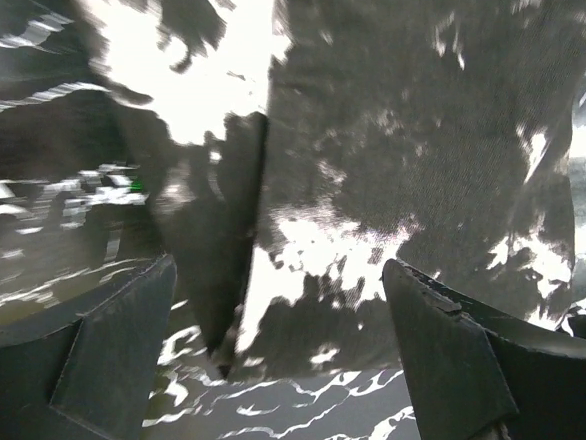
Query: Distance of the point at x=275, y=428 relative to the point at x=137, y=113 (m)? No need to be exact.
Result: That's roughly 0.22 m.
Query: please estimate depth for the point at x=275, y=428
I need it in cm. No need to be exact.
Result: About 26 cm from the camera.
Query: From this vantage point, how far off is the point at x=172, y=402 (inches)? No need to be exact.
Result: The depth is 10 in.
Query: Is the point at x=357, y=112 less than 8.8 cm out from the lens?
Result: no
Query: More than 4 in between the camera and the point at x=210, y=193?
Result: yes
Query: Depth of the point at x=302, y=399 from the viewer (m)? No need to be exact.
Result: 0.26 m.
